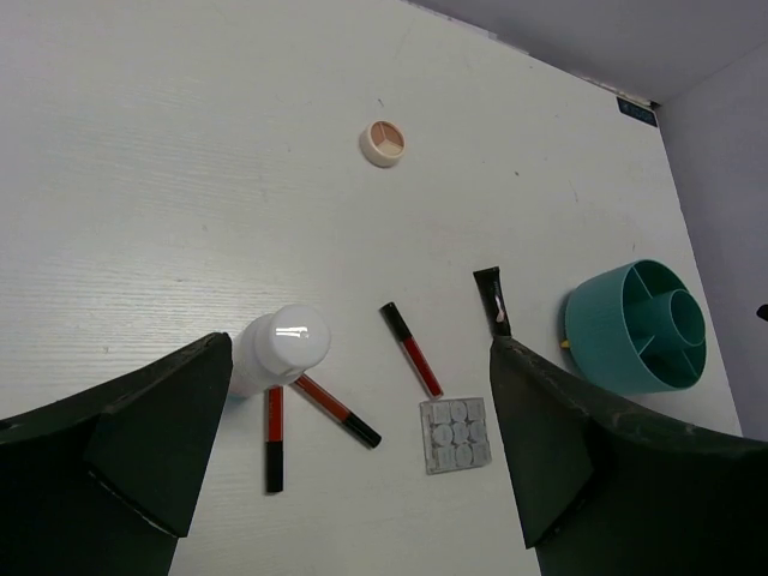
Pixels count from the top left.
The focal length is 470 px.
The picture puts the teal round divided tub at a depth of five hundred fifteen millimetres.
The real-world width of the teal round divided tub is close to one hundred forty-four millimetres.
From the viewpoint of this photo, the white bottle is two hundred forty-nine millimetres away.
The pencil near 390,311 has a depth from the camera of four hundred fifty-four millimetres.
